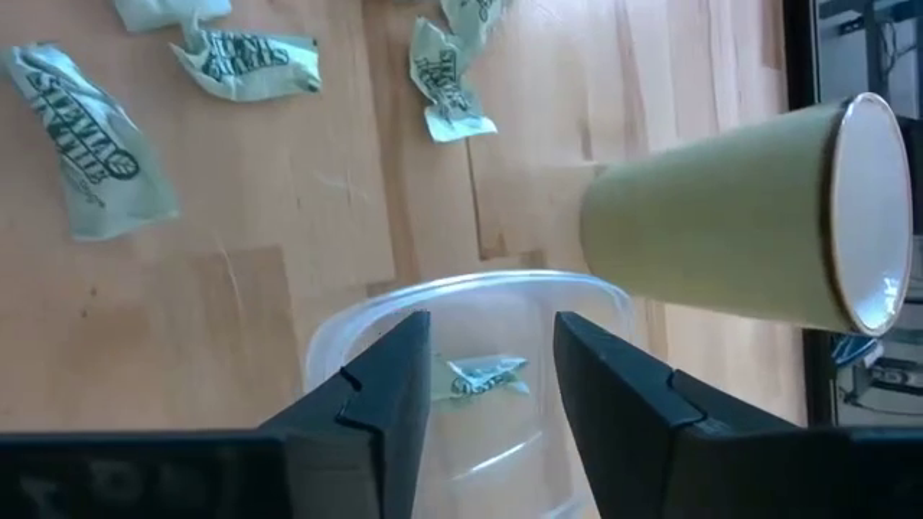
Judging by the image, which way, down or up, should the green-and-white Stevia packet @ (120,195) go to reach the small pale packet @ (440,58)? up
On which side of the gripper does the green-and-white Stevia packet @ (120,195) appear in the picture, right or left? left
The small pale packet @ (440,58) is fixed. To meet it, should the green-and-white Stevia packet @ (120,195) go farther from the camera or closer to the camera? Reply with one of those two words. farther
Getting the green-and-white Stevia packet @ (120,195) to the small pale packet @ (440,58) means moving it which way on screen, right or left? right
